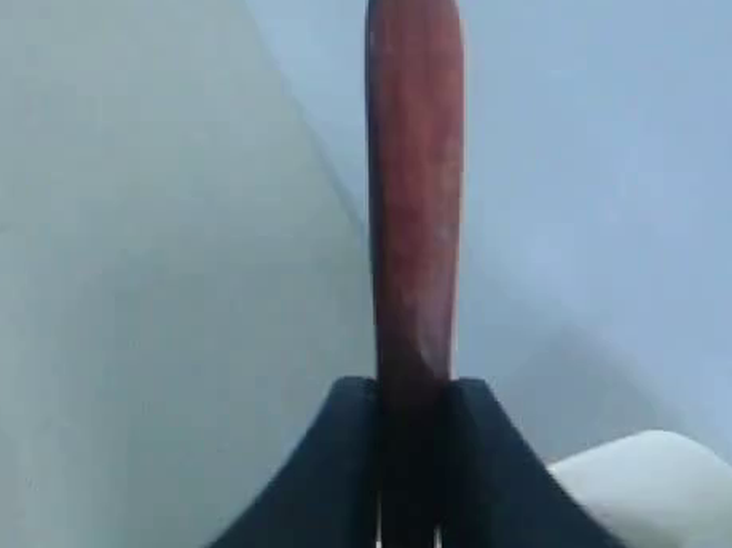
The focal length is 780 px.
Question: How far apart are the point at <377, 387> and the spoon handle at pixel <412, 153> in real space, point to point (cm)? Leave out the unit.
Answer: 3.6

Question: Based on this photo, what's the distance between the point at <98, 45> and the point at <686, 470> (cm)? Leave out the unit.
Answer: 42.6

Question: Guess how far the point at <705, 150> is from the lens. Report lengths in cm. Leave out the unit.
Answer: 34.7

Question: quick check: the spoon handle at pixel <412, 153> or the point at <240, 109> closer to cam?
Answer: spoon handle at pixel <412, 153>

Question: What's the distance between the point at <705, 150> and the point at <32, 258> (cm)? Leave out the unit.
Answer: 33.3

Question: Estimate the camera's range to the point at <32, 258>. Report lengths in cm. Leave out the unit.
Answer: 41.3

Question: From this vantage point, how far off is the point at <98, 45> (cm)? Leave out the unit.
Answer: 51.2

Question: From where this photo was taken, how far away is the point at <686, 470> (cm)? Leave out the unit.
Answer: 36.1

